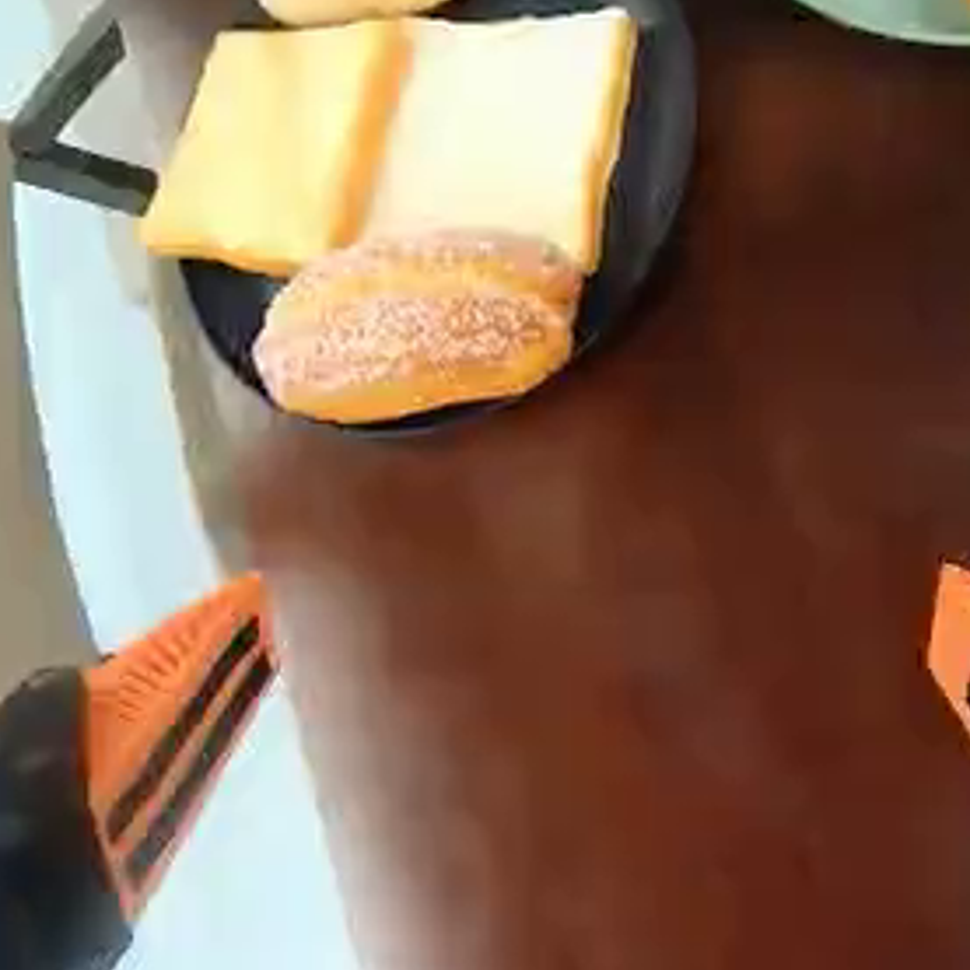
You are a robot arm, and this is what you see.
Measured against the dark plate at (663, 127), the sugared bun at (421, 337) falls to the left in the image.
In image terms, the vertical direction the sugared bun at (421, 337) must move to reach the dark plate at (663, 127) is up.
